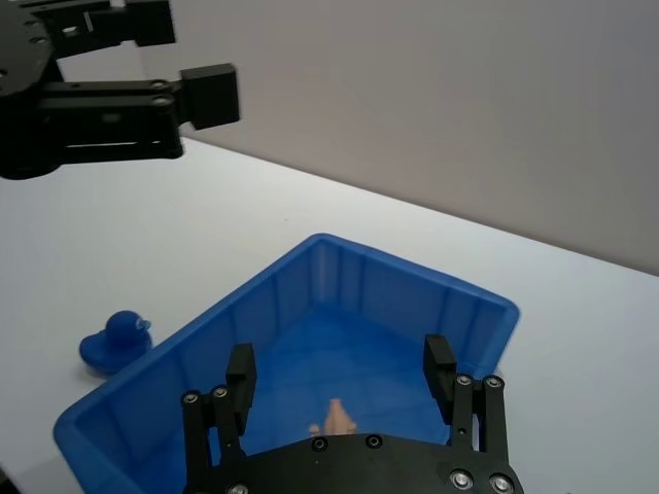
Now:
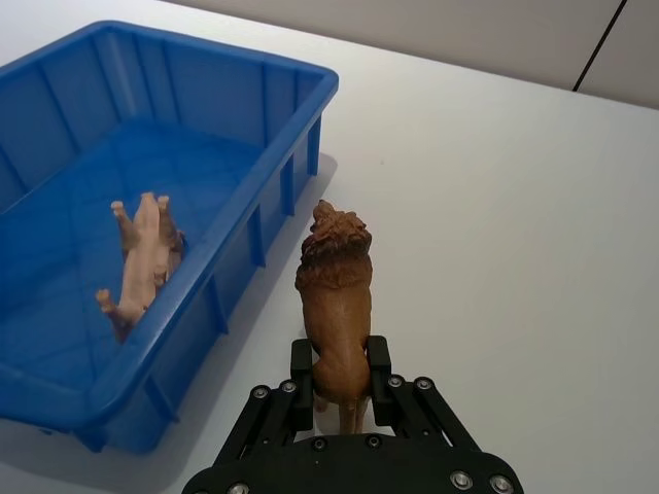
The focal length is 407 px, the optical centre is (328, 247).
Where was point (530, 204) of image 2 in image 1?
out of view
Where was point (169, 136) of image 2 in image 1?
[350, 325]
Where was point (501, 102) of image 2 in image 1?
out of view
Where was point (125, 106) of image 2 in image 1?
[317, 294]
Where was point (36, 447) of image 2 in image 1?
out of view
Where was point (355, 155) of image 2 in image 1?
[521, 368]
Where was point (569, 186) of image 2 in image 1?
out of view
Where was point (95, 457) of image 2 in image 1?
out of view
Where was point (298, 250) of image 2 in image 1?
hidden
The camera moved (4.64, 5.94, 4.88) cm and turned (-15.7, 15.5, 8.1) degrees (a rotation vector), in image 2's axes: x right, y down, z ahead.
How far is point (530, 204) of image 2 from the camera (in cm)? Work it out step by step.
Match in image 1: out of view, so can't triangulate
Depth ≈ 30.7 cm
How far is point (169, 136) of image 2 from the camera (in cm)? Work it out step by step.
Match in image 1: (350, 325)
Lens distortion: small
With the camera's turn undone = (350, 325) rotated by (15.7, -15.5, -8.1) degrees = (242, 217)
Disparity in y = 217 − 136 = 81 px
Pixels from centre = 217 − 247 = -30 px
Depth = (focal length × move down − pixels from centre × move ahead) ÷ disparity = (407 × 5.94 − (-30) × 4.88) ÷ 81 = (2417.58 − (-146.4)) ÷ 81 = 2563.98 ÷ 81 = 31.7 cm
